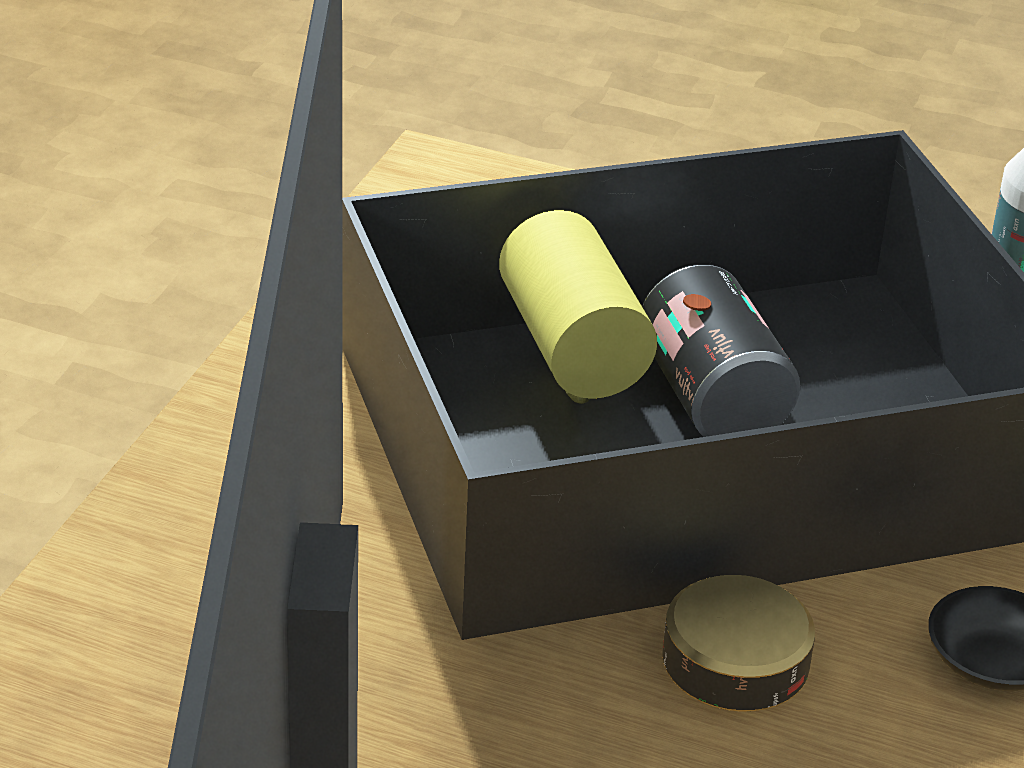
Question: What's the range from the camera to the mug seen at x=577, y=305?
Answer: 143 cm

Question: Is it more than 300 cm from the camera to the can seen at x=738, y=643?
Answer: No

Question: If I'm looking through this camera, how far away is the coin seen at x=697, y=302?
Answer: 148 cm

